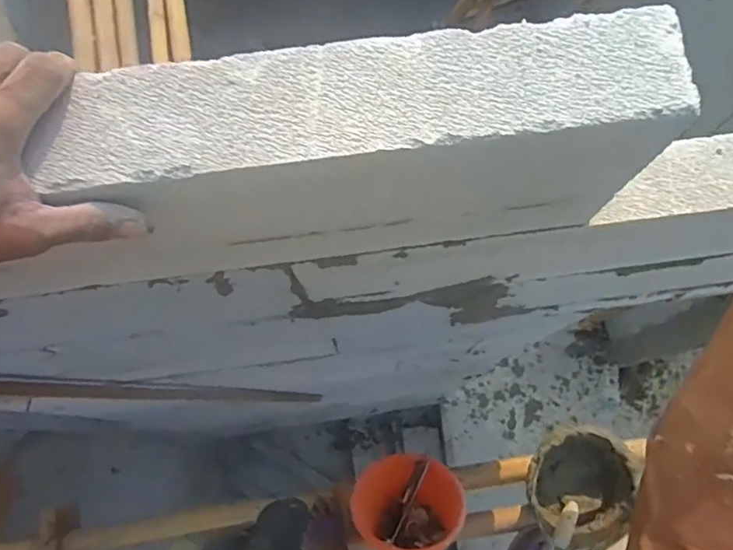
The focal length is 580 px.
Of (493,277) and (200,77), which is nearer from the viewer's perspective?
(200,77)

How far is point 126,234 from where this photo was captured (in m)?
0.34

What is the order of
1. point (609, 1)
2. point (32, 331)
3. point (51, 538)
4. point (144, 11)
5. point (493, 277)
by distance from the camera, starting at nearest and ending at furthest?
point (493, 277) < point (32, 331) < point (51, 538) < point (144, 11) < point (609, 1)

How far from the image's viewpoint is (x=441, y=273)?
2.098 ft

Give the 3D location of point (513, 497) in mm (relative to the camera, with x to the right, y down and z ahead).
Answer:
(362, 547, 1430)

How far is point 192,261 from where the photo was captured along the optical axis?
1.693ft

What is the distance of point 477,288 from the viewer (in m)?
0.73

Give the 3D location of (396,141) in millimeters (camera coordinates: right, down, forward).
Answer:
(17, -76, 335)

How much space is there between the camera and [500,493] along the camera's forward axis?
144.3 centimetres

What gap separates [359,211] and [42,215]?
24.7 centimetres

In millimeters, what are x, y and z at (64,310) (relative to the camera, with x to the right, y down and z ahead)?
(-454, 54, 882)

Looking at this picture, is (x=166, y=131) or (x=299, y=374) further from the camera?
(x=299, y=374)

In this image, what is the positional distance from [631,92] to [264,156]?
217mm

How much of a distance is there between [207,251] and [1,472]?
1.64m

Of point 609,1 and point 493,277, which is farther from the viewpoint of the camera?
point 609,1

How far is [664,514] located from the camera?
338mm

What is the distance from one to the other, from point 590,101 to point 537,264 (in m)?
0.34

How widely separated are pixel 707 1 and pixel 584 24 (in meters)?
2.60

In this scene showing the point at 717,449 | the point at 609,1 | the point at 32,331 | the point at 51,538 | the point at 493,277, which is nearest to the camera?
the point at 717,449

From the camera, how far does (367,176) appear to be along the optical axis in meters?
0.49

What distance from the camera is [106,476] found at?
2.37 m

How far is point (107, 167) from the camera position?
1.098 ft

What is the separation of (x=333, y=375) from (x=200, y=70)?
149.0 centimetres
